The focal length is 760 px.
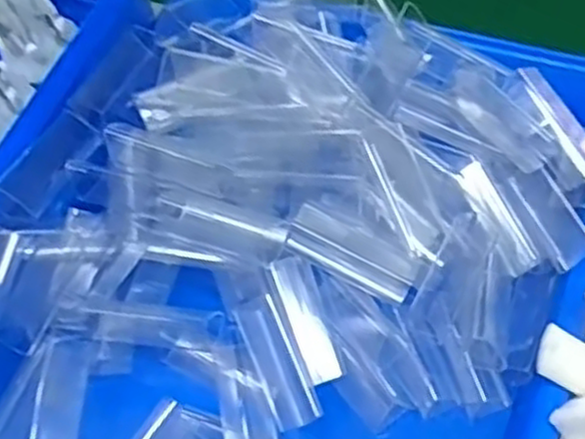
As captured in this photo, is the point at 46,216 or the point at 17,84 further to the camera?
the point at 17,84

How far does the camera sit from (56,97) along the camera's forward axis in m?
0.377

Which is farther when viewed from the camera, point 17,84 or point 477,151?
point 17,84

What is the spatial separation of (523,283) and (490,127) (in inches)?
2.83

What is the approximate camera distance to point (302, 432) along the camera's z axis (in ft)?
1.009

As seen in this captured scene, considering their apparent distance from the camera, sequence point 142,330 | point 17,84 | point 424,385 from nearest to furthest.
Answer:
point 424,385, point 142,330, point 17,84

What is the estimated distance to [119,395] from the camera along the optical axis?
34.4 cm

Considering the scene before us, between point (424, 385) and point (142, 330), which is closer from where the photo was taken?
point (424, 385)

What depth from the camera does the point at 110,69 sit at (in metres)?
0.396

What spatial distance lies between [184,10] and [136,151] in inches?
3.09

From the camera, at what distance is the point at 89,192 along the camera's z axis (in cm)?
37.0

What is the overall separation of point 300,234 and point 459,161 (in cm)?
7.9

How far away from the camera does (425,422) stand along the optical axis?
30.9 centimetres

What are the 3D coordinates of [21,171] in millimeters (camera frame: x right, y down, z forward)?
(-115, -18, 359)

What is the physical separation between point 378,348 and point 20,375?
15.5cm

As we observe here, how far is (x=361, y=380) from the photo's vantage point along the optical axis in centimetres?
31.4

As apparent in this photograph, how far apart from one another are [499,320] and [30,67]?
0.255m

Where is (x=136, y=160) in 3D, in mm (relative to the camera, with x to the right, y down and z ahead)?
(-69, -25, 373)

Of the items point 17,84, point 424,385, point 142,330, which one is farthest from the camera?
point 17,84

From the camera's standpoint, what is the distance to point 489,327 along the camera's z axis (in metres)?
0.321

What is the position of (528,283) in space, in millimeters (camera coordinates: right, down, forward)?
(104, 27, 323)

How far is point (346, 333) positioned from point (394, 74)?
4.65 inches

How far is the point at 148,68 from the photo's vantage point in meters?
0.393
